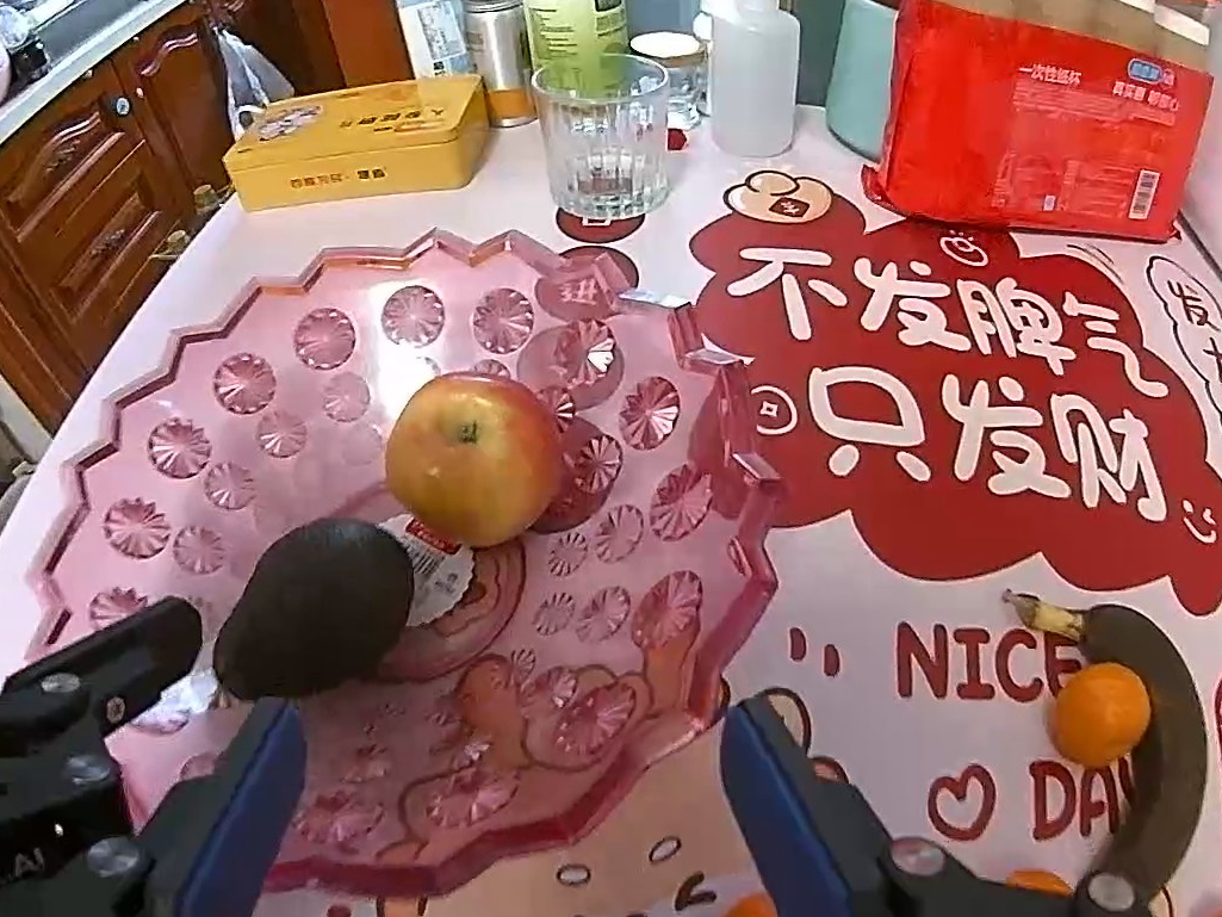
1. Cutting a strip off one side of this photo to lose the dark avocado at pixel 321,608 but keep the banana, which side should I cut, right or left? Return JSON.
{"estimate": "left"}
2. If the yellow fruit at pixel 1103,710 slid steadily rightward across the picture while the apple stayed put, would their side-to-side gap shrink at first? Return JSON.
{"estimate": "no"}
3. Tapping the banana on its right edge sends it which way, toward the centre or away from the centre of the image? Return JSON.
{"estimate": "toward the centre"}
